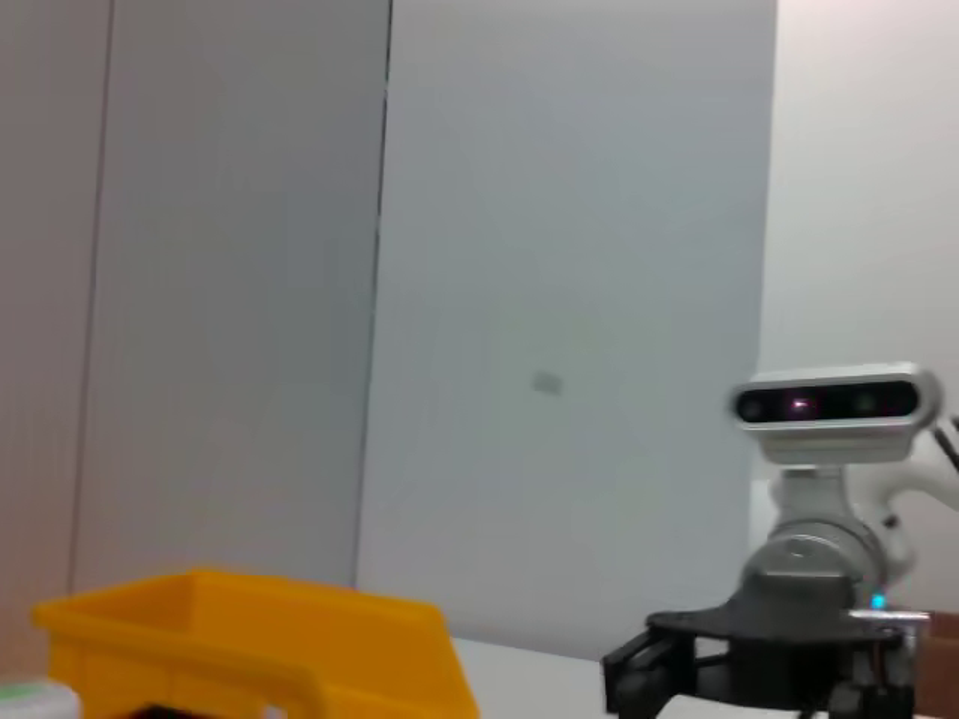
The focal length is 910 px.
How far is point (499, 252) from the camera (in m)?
0.951
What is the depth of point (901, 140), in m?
2.503
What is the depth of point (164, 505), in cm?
68.0
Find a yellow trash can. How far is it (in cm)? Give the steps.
Position in the image: (201, 643)
Endpoints: (51, 644), (451, 644)
Apparent size = 451 - 51 = 400 px
Actual size ≈ 22.2 cm
Depth = focal length × actual size / apparent size = 910 × 22.2 / 400 = 50.5 cm
